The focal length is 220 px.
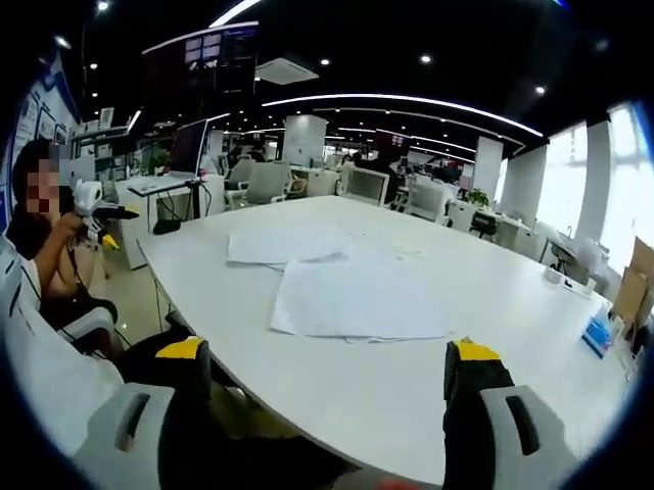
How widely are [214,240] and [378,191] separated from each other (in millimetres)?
1675

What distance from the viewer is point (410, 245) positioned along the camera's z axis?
2.287ft

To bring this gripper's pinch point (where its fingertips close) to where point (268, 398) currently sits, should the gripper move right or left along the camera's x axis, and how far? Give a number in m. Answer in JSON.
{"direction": "left", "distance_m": 0.077}

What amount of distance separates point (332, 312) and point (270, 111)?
656.0 cm

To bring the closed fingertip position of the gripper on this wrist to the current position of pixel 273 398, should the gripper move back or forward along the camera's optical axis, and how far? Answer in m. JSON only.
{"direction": "forward", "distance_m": 0.063}

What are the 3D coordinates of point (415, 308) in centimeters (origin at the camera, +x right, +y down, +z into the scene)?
(16.8, 11.6, 37.4)

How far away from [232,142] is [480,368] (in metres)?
6.13

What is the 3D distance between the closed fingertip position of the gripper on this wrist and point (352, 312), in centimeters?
22.9

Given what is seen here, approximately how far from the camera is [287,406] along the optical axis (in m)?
0.18

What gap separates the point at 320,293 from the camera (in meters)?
0.39

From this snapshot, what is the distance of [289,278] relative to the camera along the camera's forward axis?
1.383 feet

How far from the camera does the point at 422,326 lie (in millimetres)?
329

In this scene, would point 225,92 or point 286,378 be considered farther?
point 225,92

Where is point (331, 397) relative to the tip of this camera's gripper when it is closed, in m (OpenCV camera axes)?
(-0.006, 0.115, 0.075)

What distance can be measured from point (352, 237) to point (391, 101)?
17.939 feet

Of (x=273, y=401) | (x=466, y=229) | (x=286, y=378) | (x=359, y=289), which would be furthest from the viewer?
(x=466, y=229)

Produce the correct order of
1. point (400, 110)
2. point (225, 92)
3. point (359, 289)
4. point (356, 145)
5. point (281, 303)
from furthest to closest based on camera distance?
1. point (356, 145)
2. point (400, 110)
3. point (225, 92)
4. point (359, 289)
5. point (281, 303)

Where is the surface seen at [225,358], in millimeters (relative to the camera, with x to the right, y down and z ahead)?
(-130, 142, 227)

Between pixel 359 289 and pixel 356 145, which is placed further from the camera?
pixel 356 145

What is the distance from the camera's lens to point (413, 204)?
2.49 metres

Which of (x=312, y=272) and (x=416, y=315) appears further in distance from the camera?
(x=312, y=272)

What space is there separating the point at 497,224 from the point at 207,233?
411.7cm

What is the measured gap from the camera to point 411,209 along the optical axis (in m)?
2.53

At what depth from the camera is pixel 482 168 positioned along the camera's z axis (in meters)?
4.24

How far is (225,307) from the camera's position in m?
0.32

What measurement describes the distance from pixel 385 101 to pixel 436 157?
214.7cm

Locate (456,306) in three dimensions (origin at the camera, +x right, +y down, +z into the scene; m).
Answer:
(0.275, 0.125, 0.388)
